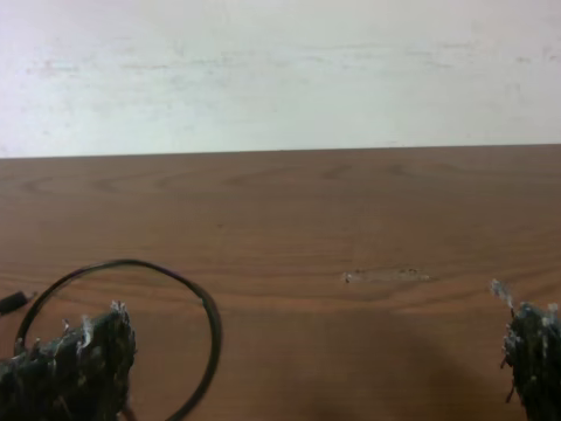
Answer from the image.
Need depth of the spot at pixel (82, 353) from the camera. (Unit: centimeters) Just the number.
8.0
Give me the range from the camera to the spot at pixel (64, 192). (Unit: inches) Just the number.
21.6
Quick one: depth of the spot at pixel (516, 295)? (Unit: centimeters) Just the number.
30.6
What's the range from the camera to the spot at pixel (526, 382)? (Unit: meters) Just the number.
0.083
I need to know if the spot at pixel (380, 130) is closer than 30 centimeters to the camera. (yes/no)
no
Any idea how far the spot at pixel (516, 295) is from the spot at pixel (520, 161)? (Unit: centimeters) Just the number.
29.0
